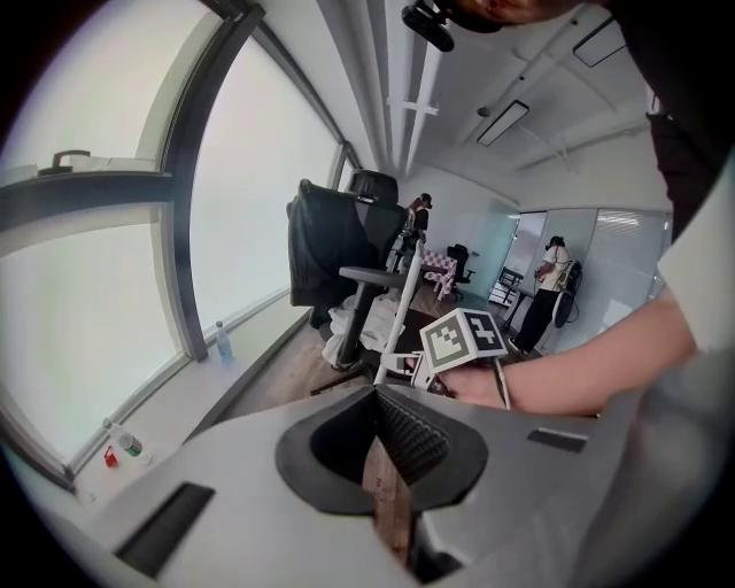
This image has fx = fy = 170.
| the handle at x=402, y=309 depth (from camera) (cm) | 37.0 |
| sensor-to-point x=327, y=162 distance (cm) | 157.0 |
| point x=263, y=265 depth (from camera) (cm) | 119.5 |
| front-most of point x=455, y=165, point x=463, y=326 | point x=463, y=326 |
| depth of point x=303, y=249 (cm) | 65.5 |
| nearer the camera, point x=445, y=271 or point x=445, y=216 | point x=445, y=271 |
